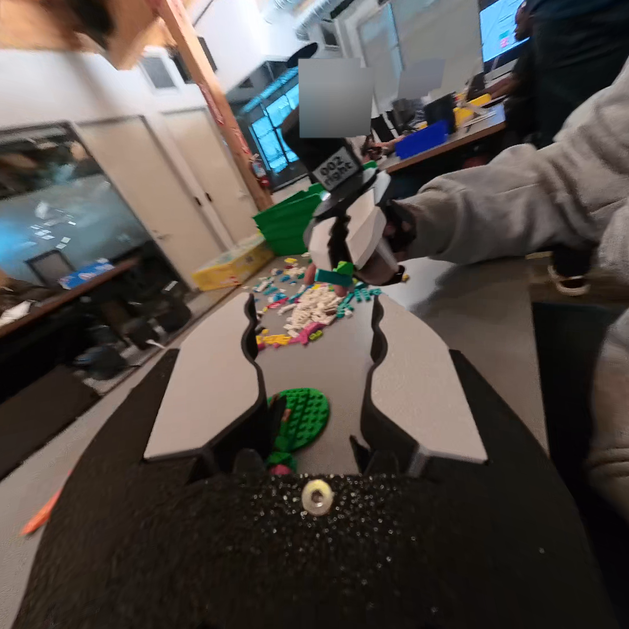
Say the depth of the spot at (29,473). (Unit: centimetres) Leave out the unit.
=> 34.8
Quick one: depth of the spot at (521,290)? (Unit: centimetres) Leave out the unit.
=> 25.7
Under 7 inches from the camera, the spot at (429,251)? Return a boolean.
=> false
